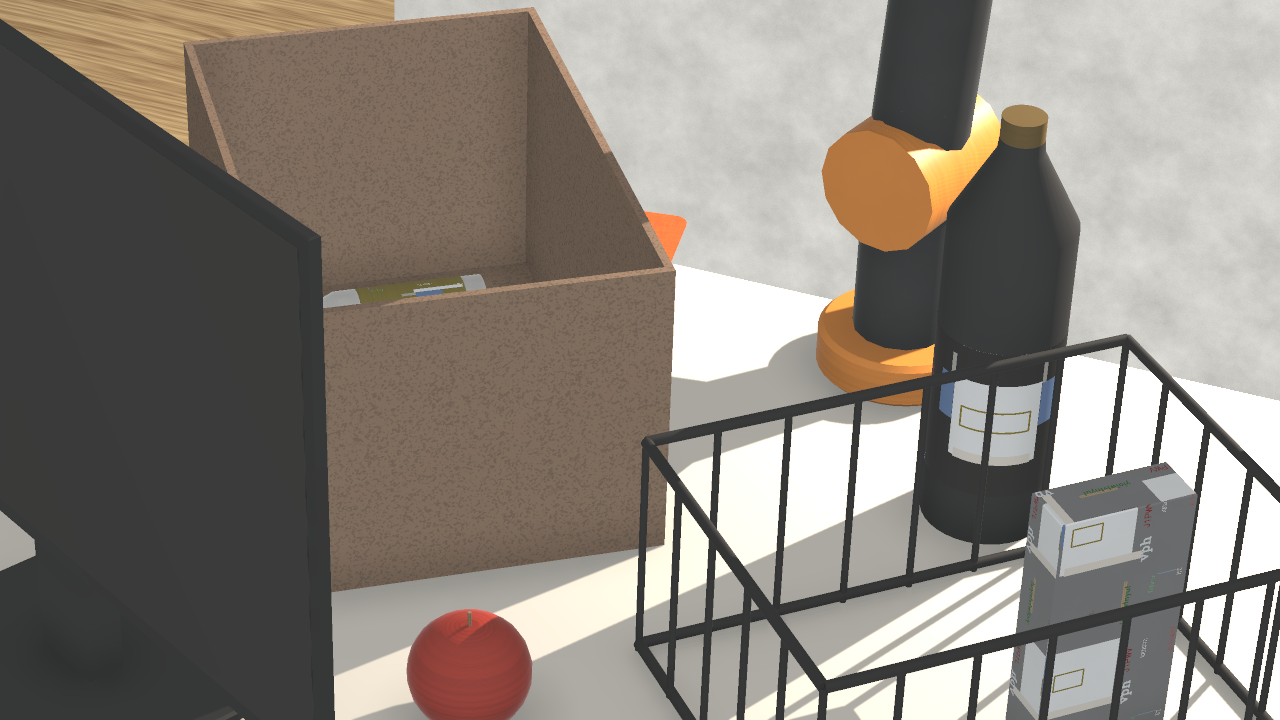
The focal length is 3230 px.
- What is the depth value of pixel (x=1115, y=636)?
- 6.5 ft
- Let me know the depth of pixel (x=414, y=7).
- 9.6 ft
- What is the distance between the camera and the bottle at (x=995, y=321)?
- 6.9 ft
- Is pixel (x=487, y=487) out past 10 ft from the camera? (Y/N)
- N
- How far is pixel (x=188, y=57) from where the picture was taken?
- 7.6 ft
